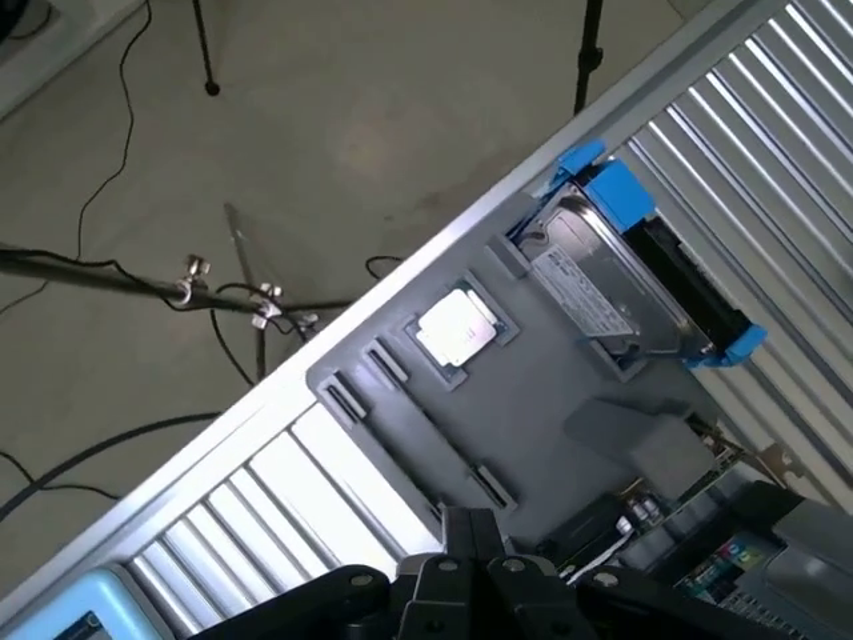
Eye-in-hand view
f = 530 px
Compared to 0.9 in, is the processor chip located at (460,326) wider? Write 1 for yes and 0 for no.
1
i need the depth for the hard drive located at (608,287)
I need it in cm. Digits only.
25.9
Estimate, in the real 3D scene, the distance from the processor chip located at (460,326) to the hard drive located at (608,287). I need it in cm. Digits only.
11.9
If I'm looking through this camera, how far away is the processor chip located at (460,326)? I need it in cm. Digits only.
35.6
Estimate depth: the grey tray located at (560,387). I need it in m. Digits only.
0.369
